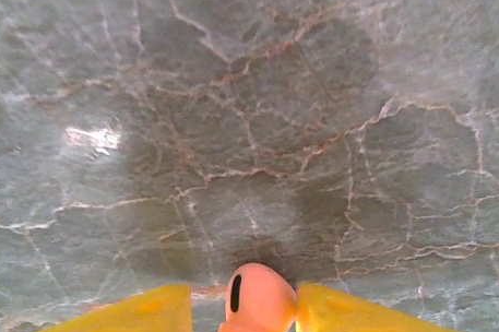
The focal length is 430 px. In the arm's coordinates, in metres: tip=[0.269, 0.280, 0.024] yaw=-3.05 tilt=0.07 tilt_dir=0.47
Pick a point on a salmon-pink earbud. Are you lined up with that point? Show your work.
Salmon-pink earbud: pixel (256, 316)
Spot straight below the gripper: (245, 303)
Gap right in the image ≈ 0.002 m
Gap up in the image ≈ 0.001 m
Image right, in the arm's axes = (cos(yaw), sin(yaw)) = (cos(-3.05), sin(-3.05)) = (-0.996, -0.091)
Image up, in the arm's axes = (-sin(yaw), cos(yaw)) = (0.091, -0.996)
Move = gap right × image right + gap up × image up = 0.002 × (-0.996, -0.091) + 0.001 × (0.091, -0.996) = (-0.002, -0.001) m
Target = tip + move = (0.269, 0.280) + (-0.002, -0.001) = (0.267, 0.279) m
Length of the move = √((-0.002)² + (-0.001)²) = 0.002 m
Lined up (within 0.02 m)? 0.002 < 0.02, so yes
